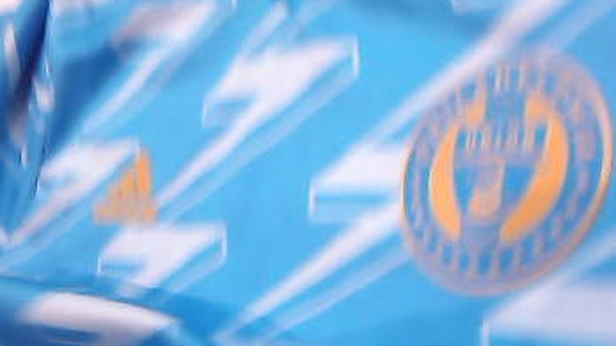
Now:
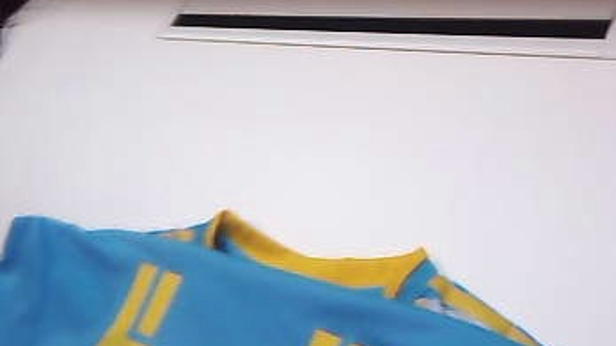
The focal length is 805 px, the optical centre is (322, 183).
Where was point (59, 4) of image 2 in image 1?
out of view
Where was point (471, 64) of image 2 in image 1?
out of view
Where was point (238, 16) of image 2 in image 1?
out of view
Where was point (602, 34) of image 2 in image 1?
out of view
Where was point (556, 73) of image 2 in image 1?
out of view
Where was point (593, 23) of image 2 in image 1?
out of view
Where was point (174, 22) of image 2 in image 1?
out of view
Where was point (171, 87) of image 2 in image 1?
out of view
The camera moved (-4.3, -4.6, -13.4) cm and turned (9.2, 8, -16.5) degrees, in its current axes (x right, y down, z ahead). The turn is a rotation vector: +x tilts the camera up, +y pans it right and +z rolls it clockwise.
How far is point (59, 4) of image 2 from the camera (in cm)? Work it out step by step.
Match in image 1: out of view, so can't triangulate
Estimated depth ≈ 80.2 cm
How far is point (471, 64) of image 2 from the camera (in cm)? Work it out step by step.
Match in image 1: out of view, so can't triangulate
Estimated depth ≈ 48.9 cm
